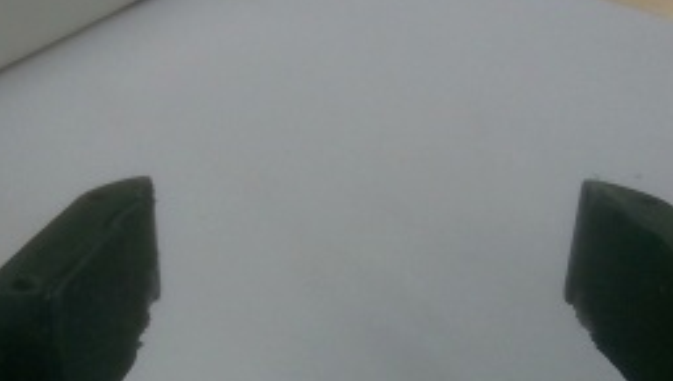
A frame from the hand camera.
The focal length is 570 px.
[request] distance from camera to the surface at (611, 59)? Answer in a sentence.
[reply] Seen from the camera, the surface at (611, 59) lies at a depth of 32.6 centimetres.
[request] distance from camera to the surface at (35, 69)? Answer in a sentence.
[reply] Seen from the camera, the surface at (35, 69) lies at a depth of 35.7 centimetres.
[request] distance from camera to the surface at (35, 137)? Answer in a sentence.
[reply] Seen from the camera, the surface at (35, 137) lies at a depth of 31.4 centimetres.
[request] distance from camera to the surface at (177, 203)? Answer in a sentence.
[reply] Seen from the camera, the surface at (177, 203) lies at a depth of 27.5 centimetres.
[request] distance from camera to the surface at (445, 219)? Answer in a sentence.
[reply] Seen from the camera, the surface at (445, 219) lies at a depth of 25.9 centimetres.
